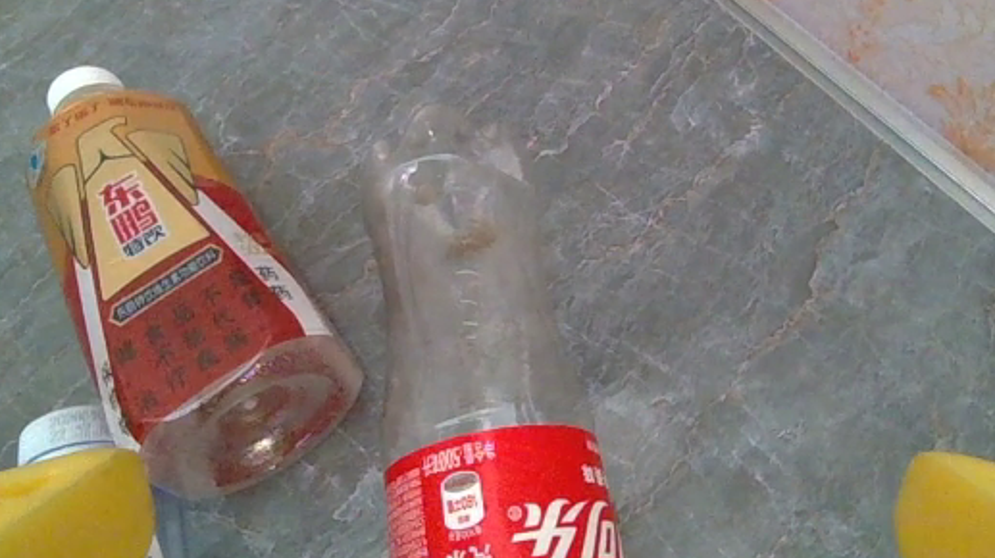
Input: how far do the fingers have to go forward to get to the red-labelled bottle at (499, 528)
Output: 58 millimeters
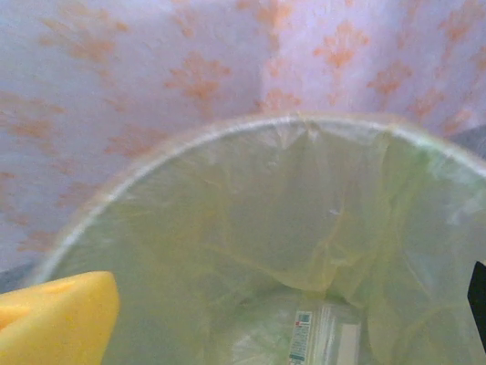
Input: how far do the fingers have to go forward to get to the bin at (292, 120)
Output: 128 millimeters
